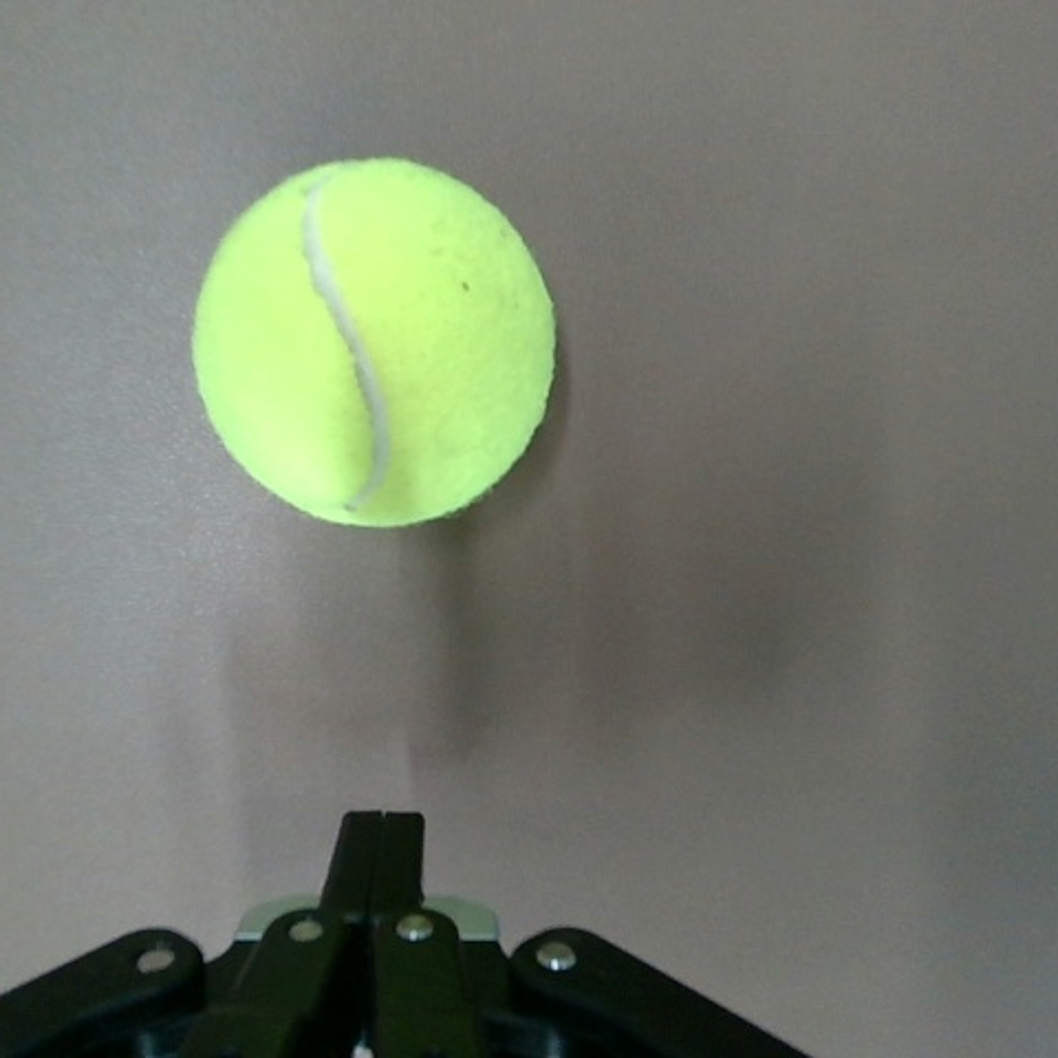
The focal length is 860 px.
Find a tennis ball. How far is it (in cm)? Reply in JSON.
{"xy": [375, 318], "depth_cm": 13.2}
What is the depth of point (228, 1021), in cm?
9.1
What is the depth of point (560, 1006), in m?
0.102
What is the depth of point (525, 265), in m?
0.146
